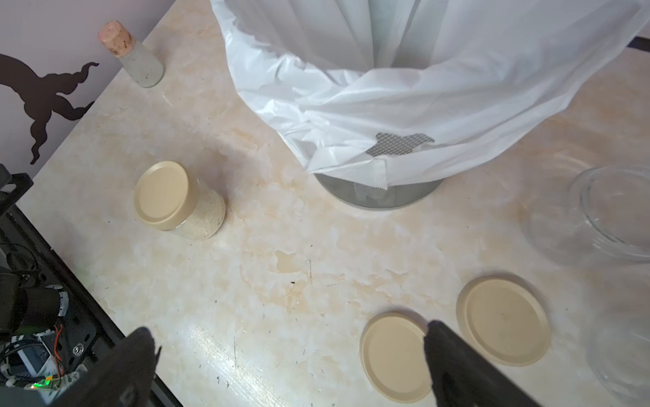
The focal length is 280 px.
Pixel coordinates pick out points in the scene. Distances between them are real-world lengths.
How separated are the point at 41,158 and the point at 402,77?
795 millimetres

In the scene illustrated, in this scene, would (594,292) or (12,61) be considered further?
(12,61)

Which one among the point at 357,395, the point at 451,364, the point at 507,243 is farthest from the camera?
the point at 507,243

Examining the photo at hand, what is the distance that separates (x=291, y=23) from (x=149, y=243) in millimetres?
386

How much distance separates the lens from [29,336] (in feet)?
1.312

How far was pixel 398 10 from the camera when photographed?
0.315 meters

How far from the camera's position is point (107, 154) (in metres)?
0.491

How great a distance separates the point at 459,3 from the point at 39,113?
0.772m

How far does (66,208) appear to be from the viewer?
1.537ft

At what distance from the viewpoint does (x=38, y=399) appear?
14.95 inches

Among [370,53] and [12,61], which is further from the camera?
[12,61]

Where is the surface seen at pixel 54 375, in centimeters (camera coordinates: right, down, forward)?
(-39.9, 23.7, 37.7)

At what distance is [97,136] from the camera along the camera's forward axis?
0.506m

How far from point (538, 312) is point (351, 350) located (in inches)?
8.11

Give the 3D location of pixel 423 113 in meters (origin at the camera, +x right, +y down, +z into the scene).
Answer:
(0.047, -0.042, 0.142)

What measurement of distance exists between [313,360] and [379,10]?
40.6 cm

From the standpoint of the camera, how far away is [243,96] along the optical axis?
6.75 inches

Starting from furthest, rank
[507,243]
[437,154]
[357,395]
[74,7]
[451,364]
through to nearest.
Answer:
1. [74,7]
2. [507,243]
3. [357,395]
4. [437,154]
5. [451,364]

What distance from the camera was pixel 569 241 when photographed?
37.1 cm

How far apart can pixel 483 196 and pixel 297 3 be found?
0.320 meters

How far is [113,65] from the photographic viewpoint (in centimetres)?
58.3

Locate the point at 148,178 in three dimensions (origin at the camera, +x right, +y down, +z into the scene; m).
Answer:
(-0.229, -0.030, 0.332)

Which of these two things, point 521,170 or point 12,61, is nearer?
point 521,170
